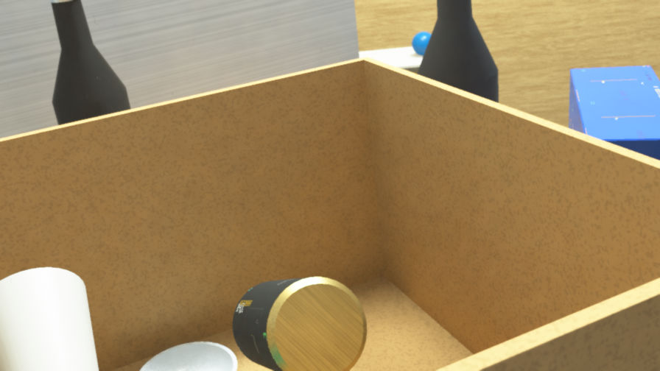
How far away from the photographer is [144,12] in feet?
3.12

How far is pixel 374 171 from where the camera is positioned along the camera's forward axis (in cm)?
66.1

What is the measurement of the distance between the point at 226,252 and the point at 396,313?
0.530 ft

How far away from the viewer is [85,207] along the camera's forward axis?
0.56 m

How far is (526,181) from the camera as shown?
17.89 inches

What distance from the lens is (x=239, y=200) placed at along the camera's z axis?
2.010 ft

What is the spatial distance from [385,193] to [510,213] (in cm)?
18.6

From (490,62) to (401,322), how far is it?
0.815 ft

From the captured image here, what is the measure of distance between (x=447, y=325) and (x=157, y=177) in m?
0.27

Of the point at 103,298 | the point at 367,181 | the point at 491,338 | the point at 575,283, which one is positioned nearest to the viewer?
the point at 575,283

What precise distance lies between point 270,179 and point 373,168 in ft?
0.33

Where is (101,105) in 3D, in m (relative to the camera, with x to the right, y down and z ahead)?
(-0.231, -0.081, 0.725)

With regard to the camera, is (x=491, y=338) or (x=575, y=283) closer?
(x=575, y=283)

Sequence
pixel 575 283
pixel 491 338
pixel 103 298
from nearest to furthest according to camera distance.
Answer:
pixel 575 283 → pixel 491 338 → pixel 103 298

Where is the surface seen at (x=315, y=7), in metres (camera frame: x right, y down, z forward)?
(-0.022, -0.274, 1.103)

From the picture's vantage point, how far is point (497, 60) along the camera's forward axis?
2.75 metres

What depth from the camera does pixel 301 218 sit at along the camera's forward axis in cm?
64.5

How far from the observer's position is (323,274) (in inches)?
26.57

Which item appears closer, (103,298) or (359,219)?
(103,298)

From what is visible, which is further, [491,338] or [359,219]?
[359,219]

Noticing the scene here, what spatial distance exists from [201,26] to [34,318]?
2.134ft

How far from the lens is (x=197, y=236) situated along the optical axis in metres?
0.61

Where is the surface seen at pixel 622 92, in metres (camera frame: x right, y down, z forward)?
(0.210, -0.067, 0.514)
